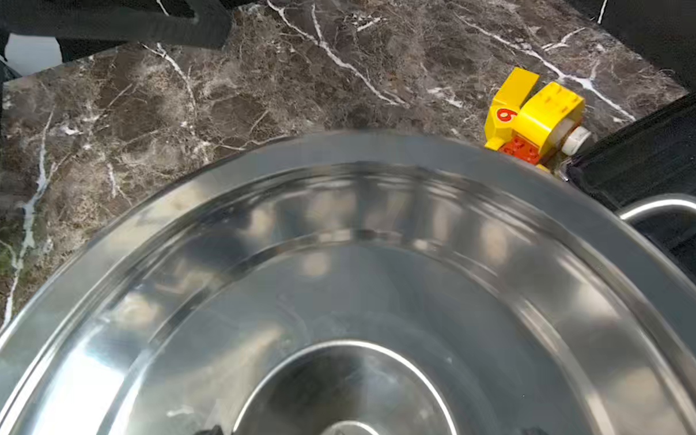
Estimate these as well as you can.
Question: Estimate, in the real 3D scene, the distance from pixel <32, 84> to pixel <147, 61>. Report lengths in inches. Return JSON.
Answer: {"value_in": 5.6}

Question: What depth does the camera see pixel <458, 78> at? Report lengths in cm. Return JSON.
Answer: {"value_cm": 45.0}

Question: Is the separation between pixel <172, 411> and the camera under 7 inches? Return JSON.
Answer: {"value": true}

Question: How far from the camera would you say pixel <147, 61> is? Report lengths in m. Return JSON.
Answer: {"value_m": 0.511}

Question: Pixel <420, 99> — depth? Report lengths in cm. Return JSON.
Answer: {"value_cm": 43.7}

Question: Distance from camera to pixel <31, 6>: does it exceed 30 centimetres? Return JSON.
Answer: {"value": false}

